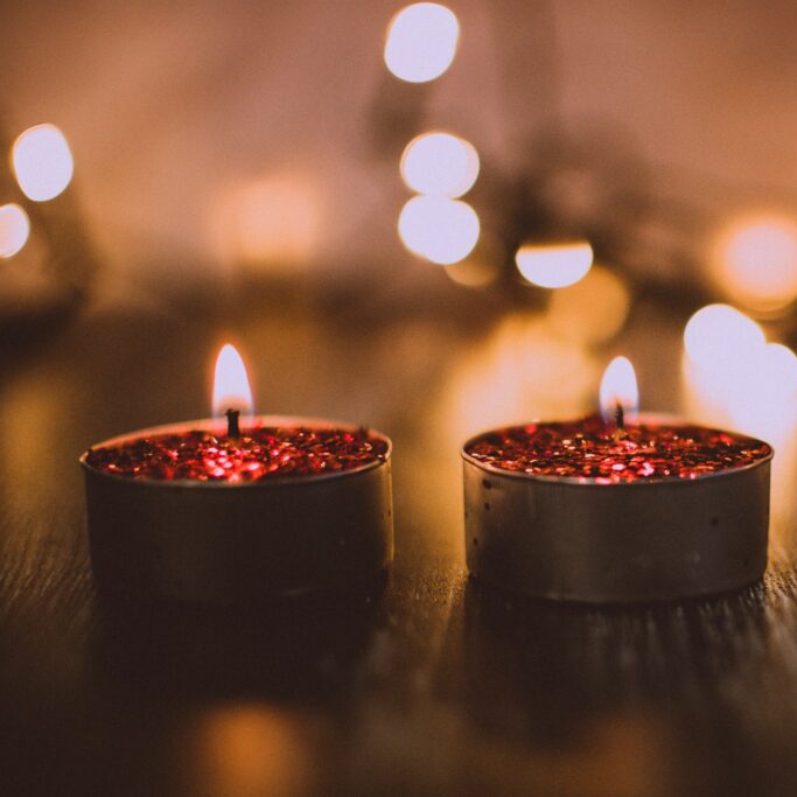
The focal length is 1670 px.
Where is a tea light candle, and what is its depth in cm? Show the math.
Position in the image: (616, 505)
Endpoints: (466, 503), (767, 505)
Size in pixels = √((767 - 466)² + (505 - 503)²) = 301 px
Physical size ≈ 3.8 cm
Distance from the camera = focal length · physical size / size in pixels = 1670 · 3.8 / 301 = 21.1 cm
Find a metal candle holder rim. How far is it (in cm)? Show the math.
Position in the image: (617, 484)
Endpoints: (465, 460), (774, 455)
Size in pixels = √((774 - 465)² + (460 - 455)²) = 309 px
Physical size ≈ 3.8 cm
Distance from the camera = focal length · physical size / size in pixels = 1670 · 3.8 / 309 = 20.5 cm
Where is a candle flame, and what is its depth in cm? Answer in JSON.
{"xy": [231, 385], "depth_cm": 23.6}
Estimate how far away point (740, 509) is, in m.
0.213
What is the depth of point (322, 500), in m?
0.210
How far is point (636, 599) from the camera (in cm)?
20.8
